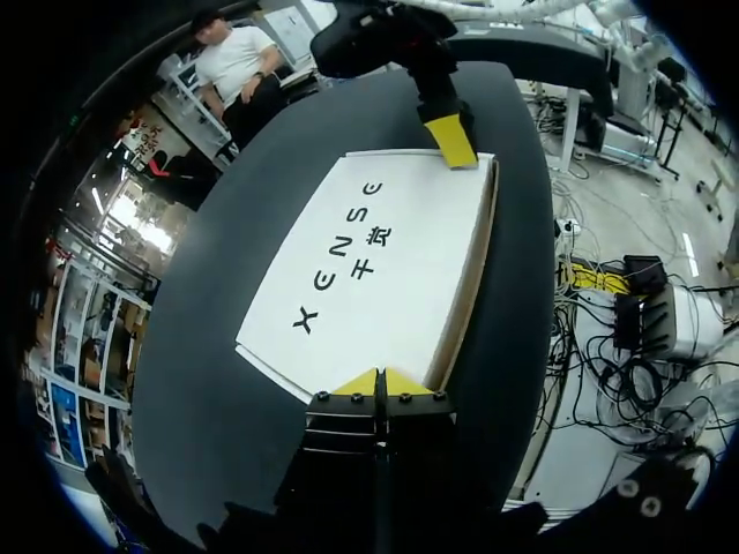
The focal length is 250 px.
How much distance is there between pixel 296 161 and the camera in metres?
0.35

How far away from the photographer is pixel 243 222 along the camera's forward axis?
0.33 m

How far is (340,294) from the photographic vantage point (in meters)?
0.15

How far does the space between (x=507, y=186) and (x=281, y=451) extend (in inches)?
11.88

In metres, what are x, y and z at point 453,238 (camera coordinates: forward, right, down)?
(0.135, 0.042, -0.027)

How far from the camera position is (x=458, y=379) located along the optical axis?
0.457ft

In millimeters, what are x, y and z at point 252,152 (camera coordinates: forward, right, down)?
(488, -325, -337)

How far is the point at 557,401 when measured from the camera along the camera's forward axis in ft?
1.96

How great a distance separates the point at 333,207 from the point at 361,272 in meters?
0.07

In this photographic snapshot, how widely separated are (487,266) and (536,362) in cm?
7.6

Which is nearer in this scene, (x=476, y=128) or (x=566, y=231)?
(x=476, y=128)

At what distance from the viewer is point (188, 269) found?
1.177 ft

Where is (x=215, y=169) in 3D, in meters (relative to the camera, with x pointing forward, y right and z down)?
(1.506, -1.371, -0.969)

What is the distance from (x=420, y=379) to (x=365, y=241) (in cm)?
9.2

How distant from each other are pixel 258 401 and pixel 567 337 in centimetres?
91.6

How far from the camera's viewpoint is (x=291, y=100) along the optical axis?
1024mm

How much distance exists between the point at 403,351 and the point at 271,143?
22.00 inches

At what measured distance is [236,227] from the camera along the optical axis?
1.083 feet

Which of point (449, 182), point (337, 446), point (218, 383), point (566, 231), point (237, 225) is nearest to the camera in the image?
point (337, 446)

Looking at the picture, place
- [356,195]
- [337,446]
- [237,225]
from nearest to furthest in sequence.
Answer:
1. [337,446]
2. [356,195]
3. [237,225]

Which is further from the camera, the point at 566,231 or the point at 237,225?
the point at 566,231

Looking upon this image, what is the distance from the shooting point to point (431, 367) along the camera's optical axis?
11.3 cm

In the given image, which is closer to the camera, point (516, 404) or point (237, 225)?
point (516, 404)
